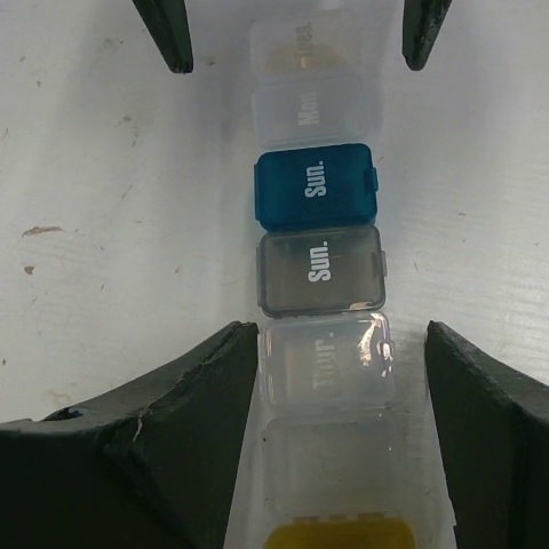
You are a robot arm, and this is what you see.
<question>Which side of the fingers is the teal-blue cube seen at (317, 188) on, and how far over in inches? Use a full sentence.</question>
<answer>I need to move sideways to line up with the teal-blue cube seen at (317, 188), and the move is 0.3 inches left.</answer>
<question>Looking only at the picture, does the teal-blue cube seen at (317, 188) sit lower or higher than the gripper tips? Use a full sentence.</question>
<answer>The teal-blue cube seen at (317, 188) is higher in the picture.</answer>
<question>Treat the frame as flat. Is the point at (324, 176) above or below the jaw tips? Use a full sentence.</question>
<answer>The point at (324, 176) appears above the jaw tips in the frame.</answer>
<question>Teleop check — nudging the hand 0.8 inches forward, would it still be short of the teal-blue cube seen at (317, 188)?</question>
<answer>Yep.</answer>
